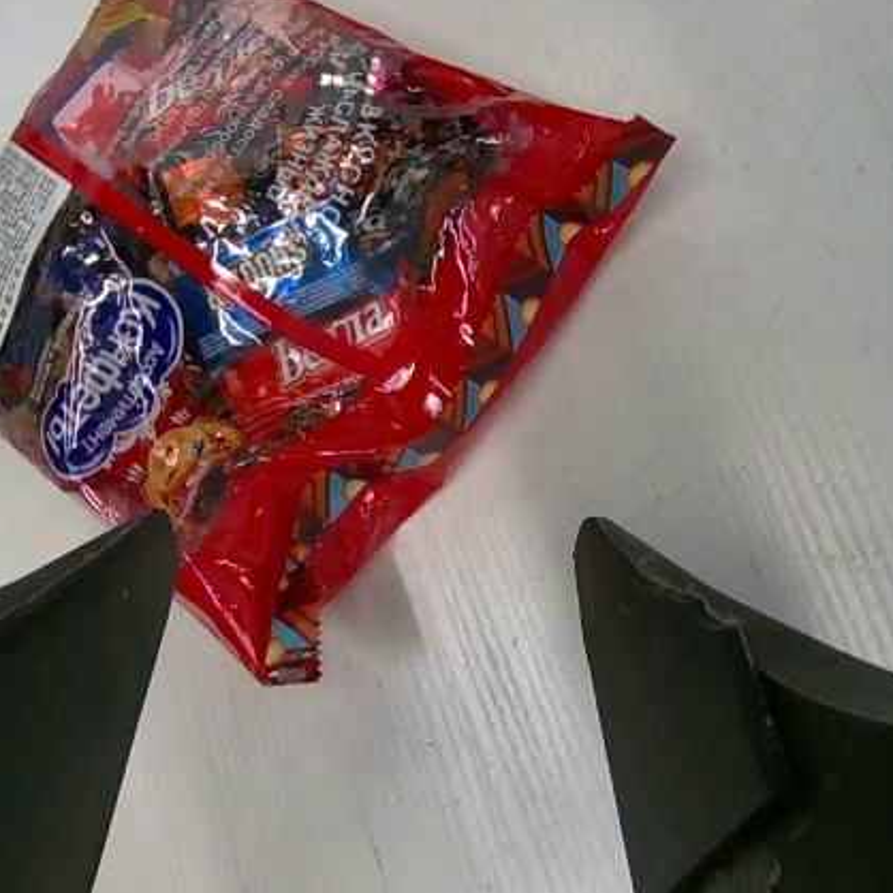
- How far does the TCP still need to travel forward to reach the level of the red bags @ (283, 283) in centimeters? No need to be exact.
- 11 cm
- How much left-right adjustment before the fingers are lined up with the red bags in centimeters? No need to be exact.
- left by 3 cm
